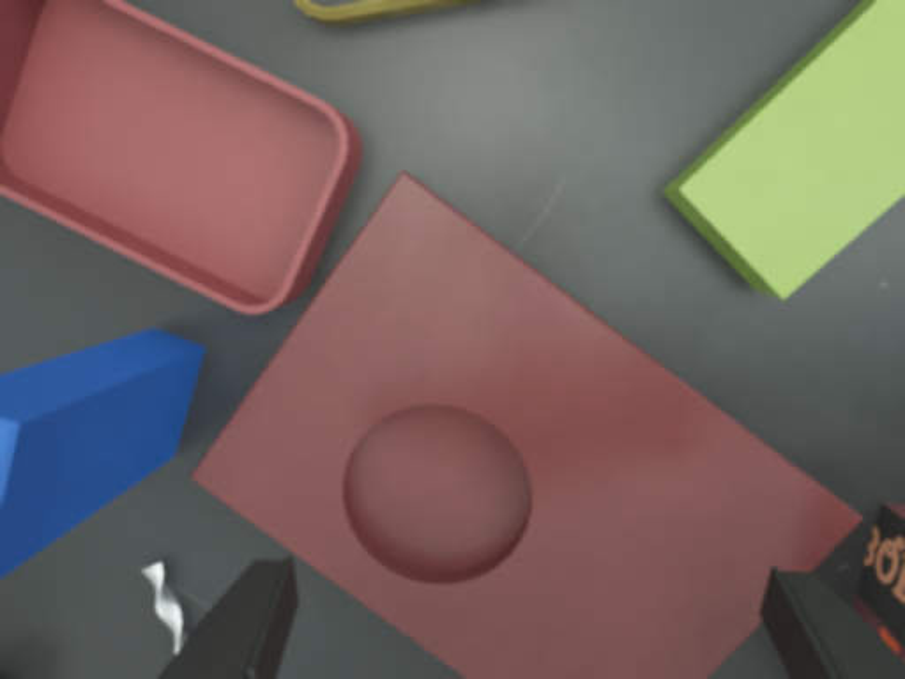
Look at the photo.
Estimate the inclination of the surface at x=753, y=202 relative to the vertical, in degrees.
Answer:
90 degrees.
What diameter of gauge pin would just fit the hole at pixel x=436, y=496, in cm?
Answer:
4.4 centimetres.
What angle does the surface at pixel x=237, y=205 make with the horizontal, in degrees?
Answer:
0 degrees.
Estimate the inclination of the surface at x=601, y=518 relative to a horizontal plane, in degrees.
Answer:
0 degrees.
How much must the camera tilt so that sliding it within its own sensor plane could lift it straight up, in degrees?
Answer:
78 degrees.
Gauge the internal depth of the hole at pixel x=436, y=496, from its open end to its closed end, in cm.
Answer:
0.7 centimetres.
